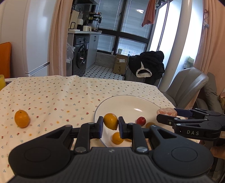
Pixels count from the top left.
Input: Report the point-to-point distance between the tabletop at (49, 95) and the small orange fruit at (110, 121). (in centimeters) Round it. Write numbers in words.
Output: twenty-five centimetres
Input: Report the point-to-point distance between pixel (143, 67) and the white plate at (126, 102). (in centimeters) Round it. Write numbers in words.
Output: ninety centimetres
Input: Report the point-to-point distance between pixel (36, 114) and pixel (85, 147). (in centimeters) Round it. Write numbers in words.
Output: twenty-four centimetres
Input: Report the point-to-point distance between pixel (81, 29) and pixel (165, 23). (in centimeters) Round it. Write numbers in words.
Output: one hundred fifty centimetres
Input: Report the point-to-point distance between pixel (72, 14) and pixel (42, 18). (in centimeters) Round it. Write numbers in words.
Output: seventy centimetres
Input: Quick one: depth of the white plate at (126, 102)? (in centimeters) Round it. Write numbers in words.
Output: thirty centimetres
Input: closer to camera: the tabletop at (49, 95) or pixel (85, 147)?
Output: pixel (85, 147)
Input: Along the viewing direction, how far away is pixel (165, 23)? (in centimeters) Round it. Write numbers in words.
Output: one hundred thirty-five centimetres
